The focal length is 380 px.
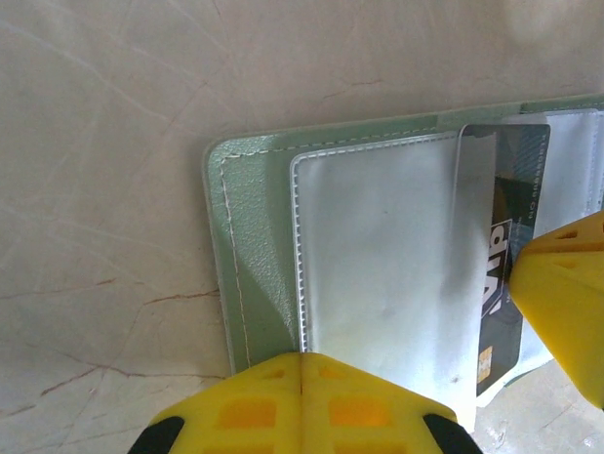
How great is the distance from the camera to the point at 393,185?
93 millimetres

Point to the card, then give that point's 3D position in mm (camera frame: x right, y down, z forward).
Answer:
(503,248), at (63, 7, 120)

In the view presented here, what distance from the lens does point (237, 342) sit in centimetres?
8.5

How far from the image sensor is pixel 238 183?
77 millimetres

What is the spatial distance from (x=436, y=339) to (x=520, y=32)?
0.308 feet

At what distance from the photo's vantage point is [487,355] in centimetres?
12.9

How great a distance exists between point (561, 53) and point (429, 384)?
114 millimetres

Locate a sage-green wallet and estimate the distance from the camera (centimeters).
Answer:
[247,239], 8.0 centimeters

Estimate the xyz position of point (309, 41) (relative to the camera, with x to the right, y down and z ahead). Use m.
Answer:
(0.002, -0.039, 0.081)

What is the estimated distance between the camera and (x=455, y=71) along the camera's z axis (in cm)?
10.4

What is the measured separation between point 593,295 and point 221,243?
3.52 inches

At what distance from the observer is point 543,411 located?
17.5 cm

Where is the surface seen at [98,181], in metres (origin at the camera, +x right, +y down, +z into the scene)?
(-0.036, -0.008, 0.067)

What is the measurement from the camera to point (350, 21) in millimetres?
85

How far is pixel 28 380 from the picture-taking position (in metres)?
0.068

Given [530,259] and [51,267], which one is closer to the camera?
[51,267]

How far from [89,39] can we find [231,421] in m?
0.071

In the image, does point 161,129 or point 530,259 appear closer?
point 161,129

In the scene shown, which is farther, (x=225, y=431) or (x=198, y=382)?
(x=198, y=382)
